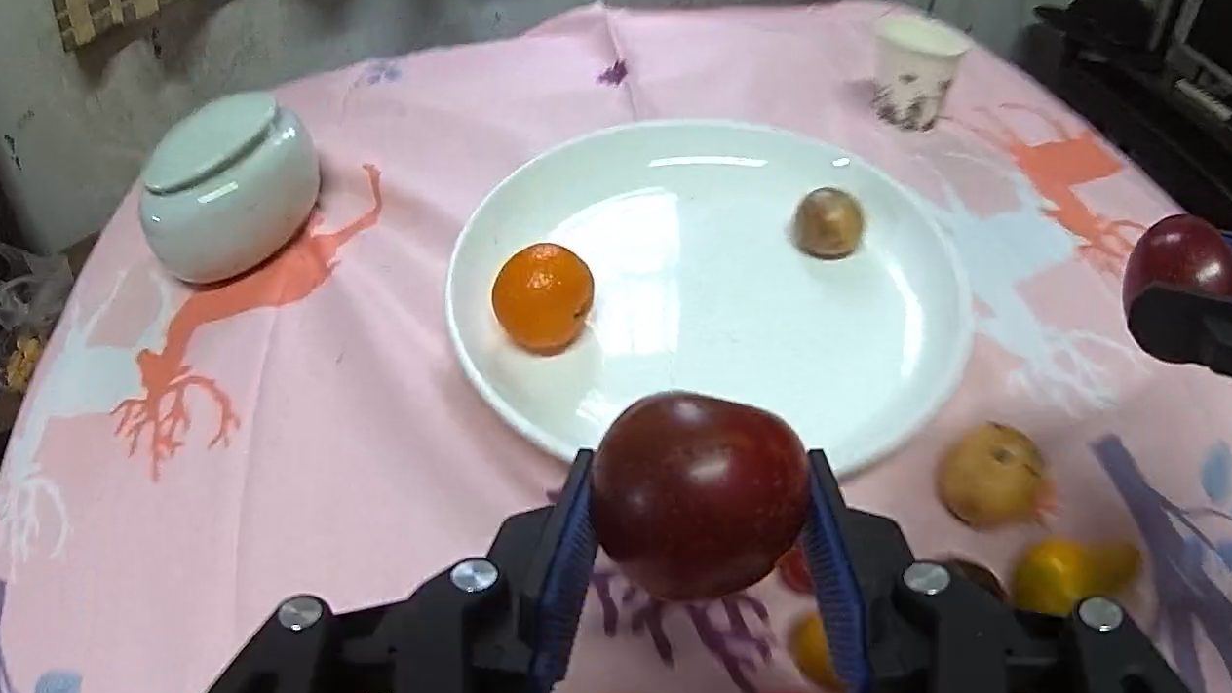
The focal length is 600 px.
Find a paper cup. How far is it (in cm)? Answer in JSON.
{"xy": [919, 83], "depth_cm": 39.3}
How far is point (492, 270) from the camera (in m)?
0.29
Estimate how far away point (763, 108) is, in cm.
43.9
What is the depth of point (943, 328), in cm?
27.1
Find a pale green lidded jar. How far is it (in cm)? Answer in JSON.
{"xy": [230, 197], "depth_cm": 26.8}
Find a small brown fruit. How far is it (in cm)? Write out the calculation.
Position in the image: (826, 221)
Edge pixels: (793, 215), (864, 233)
Apparent size = sqrt((864 - 793)**2 + (233 - 215)**2) = 73 px
Physical size ~ 4.0 cm
Distance from the camera = focal length * physical size / apparent size = 600 * 4.0 / 73 = 32.9 cm
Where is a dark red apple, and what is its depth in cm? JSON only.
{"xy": [698, 489], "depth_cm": 9.1}
